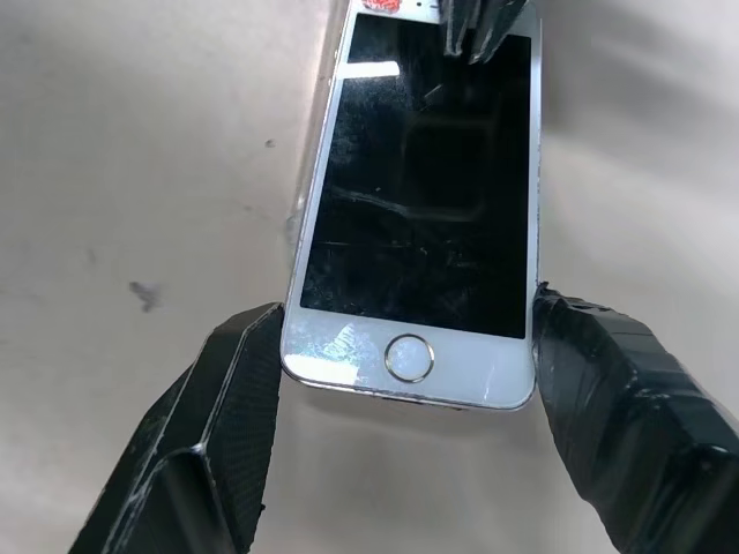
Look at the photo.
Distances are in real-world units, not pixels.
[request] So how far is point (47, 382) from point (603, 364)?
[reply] Just about 11.2 cm.
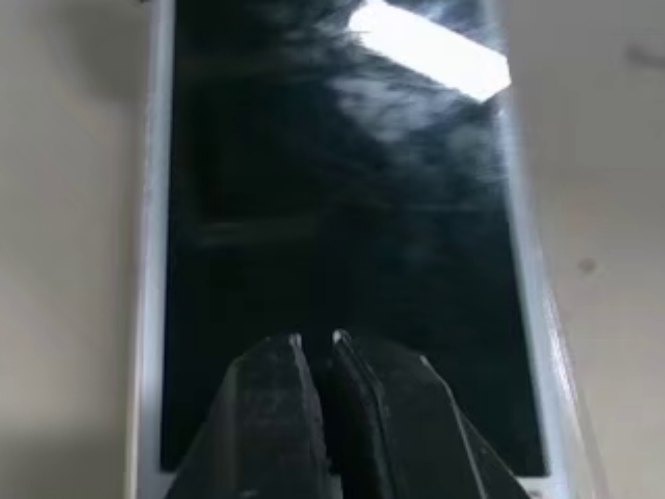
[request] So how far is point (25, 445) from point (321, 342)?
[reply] Just about 4.3 cm.
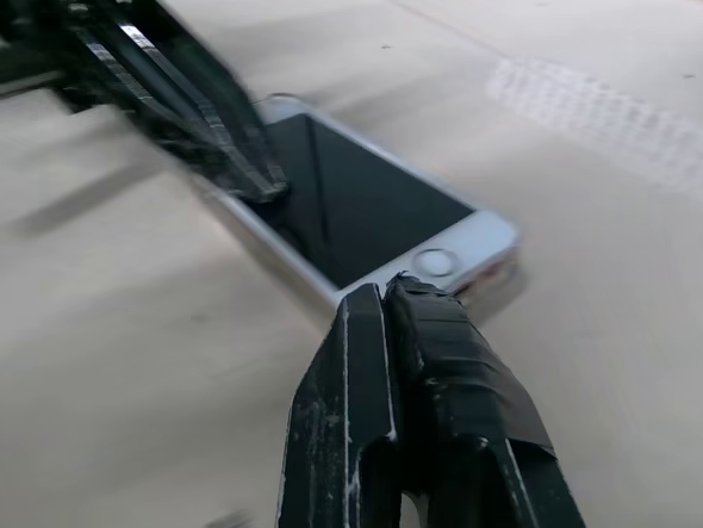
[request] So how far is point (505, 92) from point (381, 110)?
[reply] Just about 5.9 cm.
